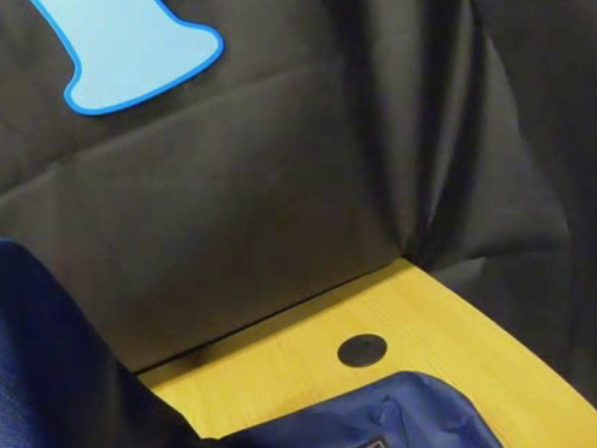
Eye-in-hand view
[request] For this image, is the point at <506, 338> less than 70 cm away from the camera?
a) Yes b) No
[reply] a) Yes
[request] How far is the point at <258, 230> beyond the point at <60, 271> as seen from the camera?
a) 75.7 cm b) 36.7 cm c) 8.7 cm d) 17.8 cm
[reply] c) 8.7 cm
[request] distance camera the point at <219, 155>
a) 43.2 cm b) 23.0 cm
[reply] a) 43.2 cm
[request] Say the depth of the point at <109, 328>.
a) 97.2 cm b) 64.2 cm c) 147.0 cm d) 42.5 cm
[reply] d) 42.5 cm
[request] please estimate depth for the point at <4, 187>
a) 34.8 cm b) 65.1 cm
[reply] a) 34.8 cm
